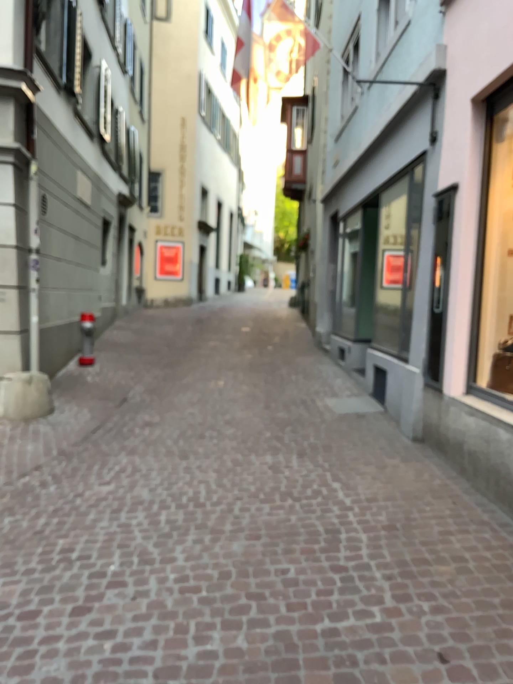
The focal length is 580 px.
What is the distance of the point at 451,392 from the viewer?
425cm

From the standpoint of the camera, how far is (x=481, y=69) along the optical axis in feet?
12.6

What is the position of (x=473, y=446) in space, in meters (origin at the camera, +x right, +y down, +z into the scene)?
(1.44, 0.74, 3.82)

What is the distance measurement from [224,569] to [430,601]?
0.97 metres

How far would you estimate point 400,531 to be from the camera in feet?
10.3

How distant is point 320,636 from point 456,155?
342 cm

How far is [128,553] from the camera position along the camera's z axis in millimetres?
3057

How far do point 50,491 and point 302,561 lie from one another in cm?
206

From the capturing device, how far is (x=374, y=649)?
2.18m

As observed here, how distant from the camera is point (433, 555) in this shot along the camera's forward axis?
9.41 feet

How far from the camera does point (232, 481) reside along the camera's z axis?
4074 millimetres

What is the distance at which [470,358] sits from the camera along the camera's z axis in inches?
168

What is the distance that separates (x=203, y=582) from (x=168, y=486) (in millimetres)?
1366

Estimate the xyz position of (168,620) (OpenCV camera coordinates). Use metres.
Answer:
(-0.37, 1.20, 2.43)

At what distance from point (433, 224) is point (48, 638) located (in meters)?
3.93

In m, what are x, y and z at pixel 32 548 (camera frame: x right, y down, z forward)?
(-1.24, 1.19, 3.21)

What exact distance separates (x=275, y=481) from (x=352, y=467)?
24.3 inches

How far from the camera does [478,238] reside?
4.17m
